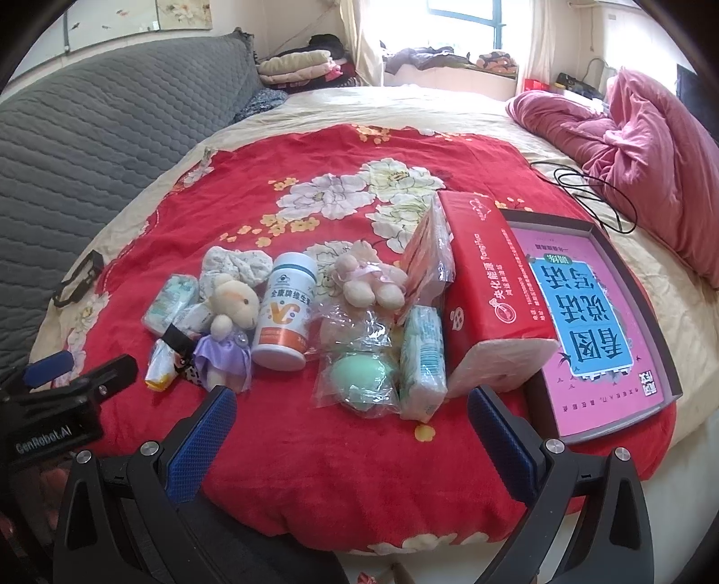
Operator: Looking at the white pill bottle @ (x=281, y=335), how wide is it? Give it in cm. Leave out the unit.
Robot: 4.5
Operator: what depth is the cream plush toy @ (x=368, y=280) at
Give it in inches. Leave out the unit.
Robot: 8.9
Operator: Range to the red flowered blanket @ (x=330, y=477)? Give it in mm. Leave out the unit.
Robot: 173
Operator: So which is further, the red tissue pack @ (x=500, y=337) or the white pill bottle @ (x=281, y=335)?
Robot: white pill bottle
